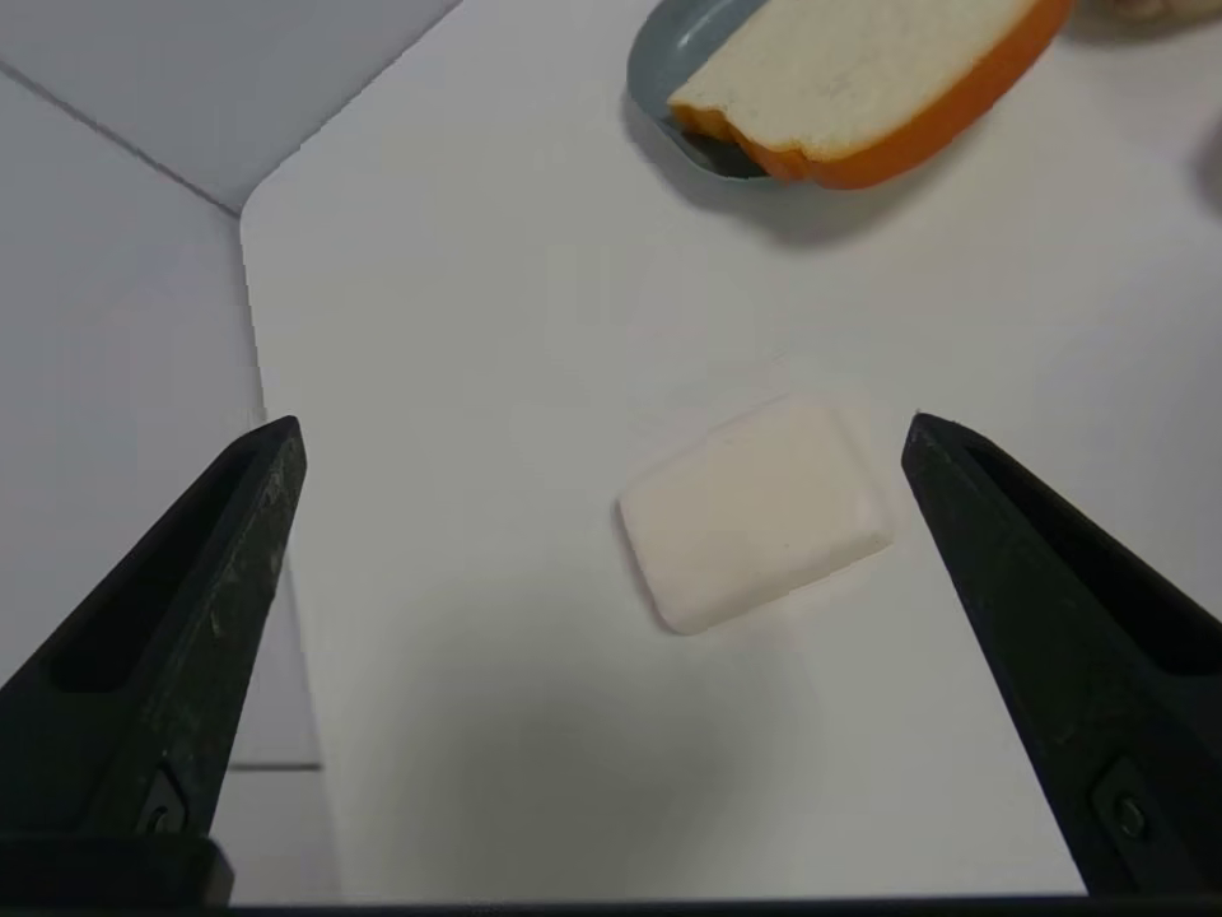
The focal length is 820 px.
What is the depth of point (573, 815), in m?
0.312
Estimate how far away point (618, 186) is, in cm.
39.5
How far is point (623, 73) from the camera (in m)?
0.416
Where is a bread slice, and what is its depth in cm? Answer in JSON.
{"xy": [847, 84], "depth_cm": 28.3}
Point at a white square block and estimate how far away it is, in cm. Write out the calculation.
Location: (756, 513)
Edge pixels: (638, 561), (861, 461)
Apparent size = sqrt((861 - 638)**2 + (561 - 461)**2) = 244 px
Physical size ~ 8.4 cm
Depth = focal length * physical size / apparent size = 820 * 8.4 / 244 = 28.2 cm
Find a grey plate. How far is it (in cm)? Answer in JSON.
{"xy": [677, 52], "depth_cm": 38.1}
